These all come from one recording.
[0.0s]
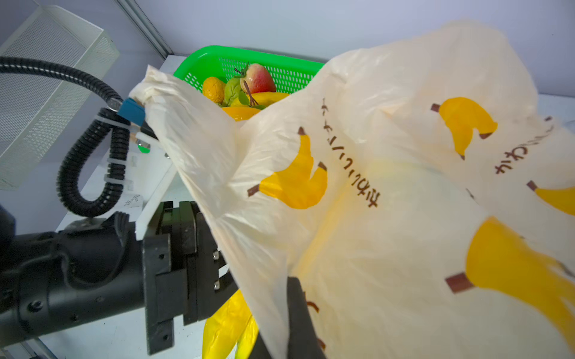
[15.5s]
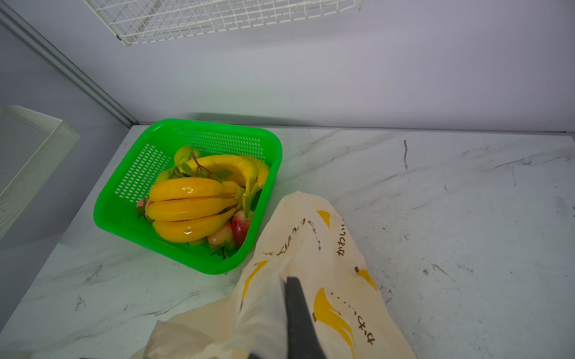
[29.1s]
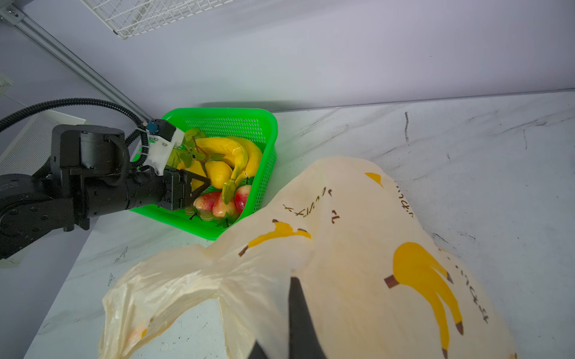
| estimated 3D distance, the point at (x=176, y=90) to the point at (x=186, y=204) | 38.9 centimetres. |
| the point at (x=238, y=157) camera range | 42.3 centimetres. |
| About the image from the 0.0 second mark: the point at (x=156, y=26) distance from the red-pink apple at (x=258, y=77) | 44.7 centimetres. |
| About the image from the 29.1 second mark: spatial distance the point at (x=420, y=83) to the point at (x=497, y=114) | 13.9 centimetres. |
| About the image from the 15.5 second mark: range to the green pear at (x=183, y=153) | 47.6 centimetres. |
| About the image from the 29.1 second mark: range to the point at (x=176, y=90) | 60.0 centimetres. |
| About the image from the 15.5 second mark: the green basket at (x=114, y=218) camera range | 43.1 centimetres. |
